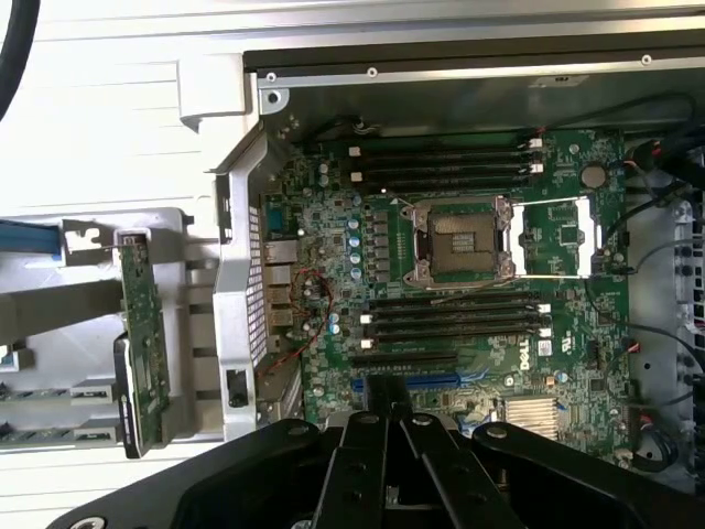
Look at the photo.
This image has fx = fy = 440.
Which one is deeper in the image, the surface at (35, 316) or the surface at (522, 50)? Reply in plain English.
Answer: I'd go with the surface at (35, 316).
is the surface at (65, 40) closer than 20 cm to the camera
Answer: no
Could you tell me how far apart the surface at (65, 40) and the surface at (545, 234) really are? Reply in plain English.
Answer: About 45.3 cm.
What's the z-distance of the surface at (578, 410) from the camera? Reply in plain English.
Answer: About 37.9 cm.
camera to the surface at (545, 234) distance pls
Reply in plain English.
Answer: It's about 37.2 cm away.
